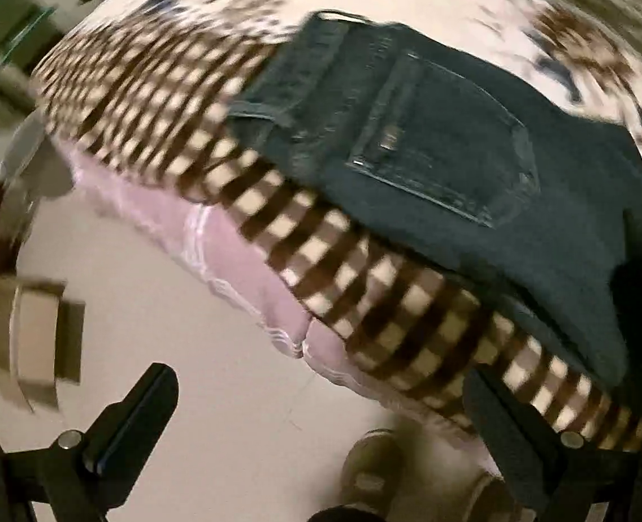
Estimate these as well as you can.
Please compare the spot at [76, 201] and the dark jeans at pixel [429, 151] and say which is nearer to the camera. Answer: dark jeans at pixel [429, 151]
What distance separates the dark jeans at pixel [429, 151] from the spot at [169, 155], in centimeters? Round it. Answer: 21
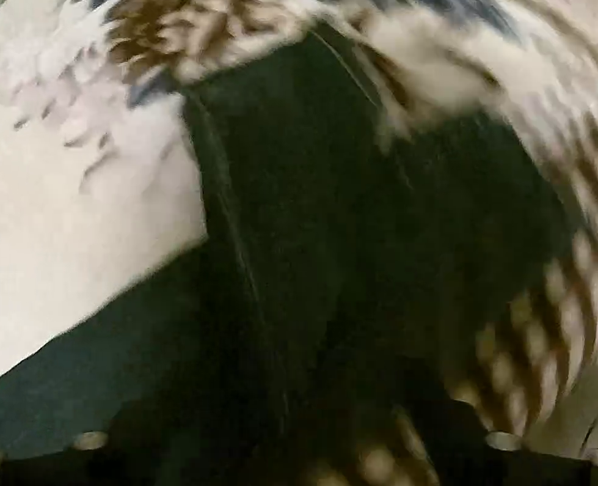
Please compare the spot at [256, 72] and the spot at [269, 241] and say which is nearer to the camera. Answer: spot at [269, 241]
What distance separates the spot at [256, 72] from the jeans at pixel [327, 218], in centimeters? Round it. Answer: 8
